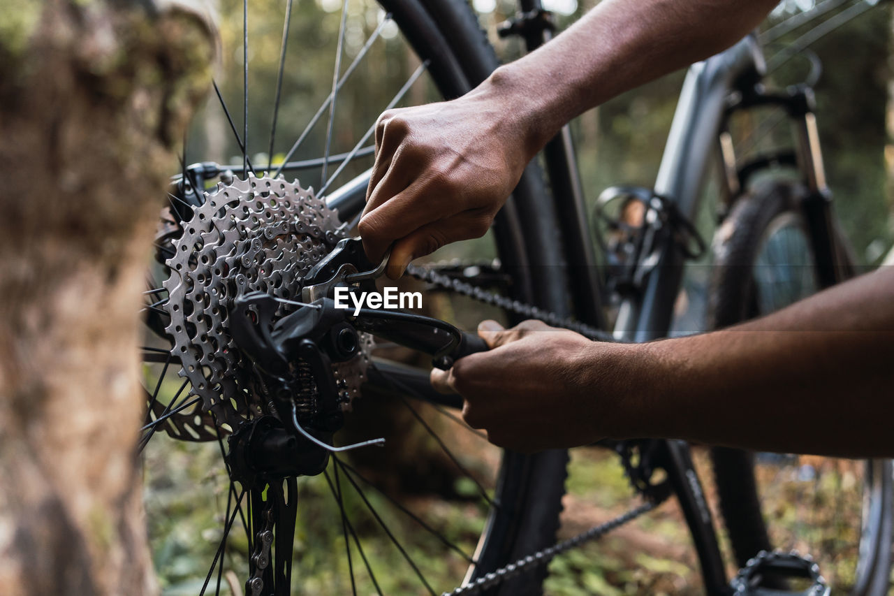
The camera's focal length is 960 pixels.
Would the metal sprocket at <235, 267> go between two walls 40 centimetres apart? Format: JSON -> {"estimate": true}
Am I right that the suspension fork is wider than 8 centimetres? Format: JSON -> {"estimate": true}
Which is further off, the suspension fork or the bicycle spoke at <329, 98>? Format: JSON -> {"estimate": "suspension fork"}
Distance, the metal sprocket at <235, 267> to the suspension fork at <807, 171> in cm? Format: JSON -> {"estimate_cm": 91}
